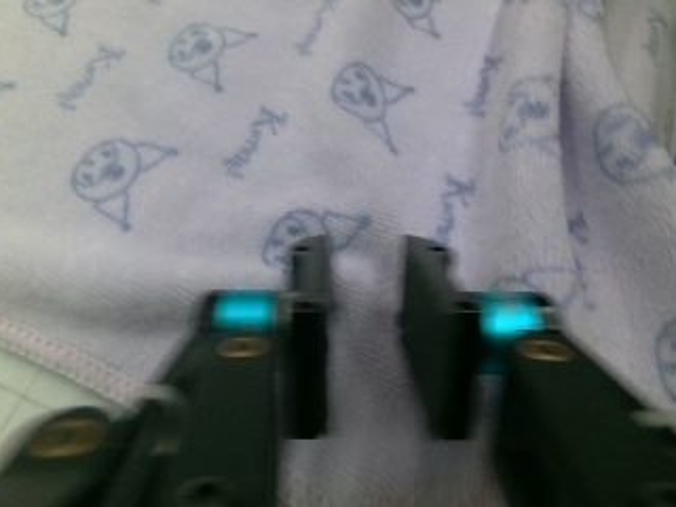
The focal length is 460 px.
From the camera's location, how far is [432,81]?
14.9 cm

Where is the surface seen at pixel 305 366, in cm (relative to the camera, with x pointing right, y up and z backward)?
(-0.6, -1.9, -7.8)

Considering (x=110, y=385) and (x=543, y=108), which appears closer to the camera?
(x=110, y=385)

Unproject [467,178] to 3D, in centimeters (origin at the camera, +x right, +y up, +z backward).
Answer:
(3.5, 2.0, -12.5)

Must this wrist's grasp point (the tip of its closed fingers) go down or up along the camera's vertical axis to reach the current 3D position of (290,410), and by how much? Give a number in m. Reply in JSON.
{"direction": "down", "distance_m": 0.020}

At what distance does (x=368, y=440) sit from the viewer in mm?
89

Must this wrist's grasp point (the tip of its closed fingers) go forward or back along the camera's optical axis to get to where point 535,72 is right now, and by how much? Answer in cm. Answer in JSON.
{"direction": "forward", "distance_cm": 1.9}

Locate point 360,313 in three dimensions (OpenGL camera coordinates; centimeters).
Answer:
(0.5, -1.3, -9.8)

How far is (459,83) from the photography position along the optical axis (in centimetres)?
14.9

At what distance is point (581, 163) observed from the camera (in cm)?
12.5

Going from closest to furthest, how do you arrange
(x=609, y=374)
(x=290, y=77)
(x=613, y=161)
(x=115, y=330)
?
(x=609, y=374) → (x=115, y=330) → (x=613, y=161) → (x=290, y=77)

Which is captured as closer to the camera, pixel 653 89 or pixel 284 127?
pixel 284 127

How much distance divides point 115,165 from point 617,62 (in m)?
0.164

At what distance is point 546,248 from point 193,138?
9.2 cm

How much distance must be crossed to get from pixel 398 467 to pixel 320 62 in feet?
0.387

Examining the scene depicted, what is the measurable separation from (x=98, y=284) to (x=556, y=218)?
0.328ft

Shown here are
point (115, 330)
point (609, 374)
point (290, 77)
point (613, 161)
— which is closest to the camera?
point (609, 374)

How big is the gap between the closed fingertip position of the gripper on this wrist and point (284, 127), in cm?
5.0

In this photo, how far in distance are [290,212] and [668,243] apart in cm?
8.4

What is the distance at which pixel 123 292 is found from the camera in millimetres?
91

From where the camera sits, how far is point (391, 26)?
0.162 m

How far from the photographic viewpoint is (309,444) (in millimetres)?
87

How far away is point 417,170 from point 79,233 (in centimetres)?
8.5

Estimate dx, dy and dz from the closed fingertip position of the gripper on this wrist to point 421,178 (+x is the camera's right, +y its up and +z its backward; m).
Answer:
(0.017, 0.028, -0.010)

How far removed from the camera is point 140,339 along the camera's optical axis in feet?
0.299

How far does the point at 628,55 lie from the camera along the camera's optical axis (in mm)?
162

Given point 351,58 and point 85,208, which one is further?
point 351,58
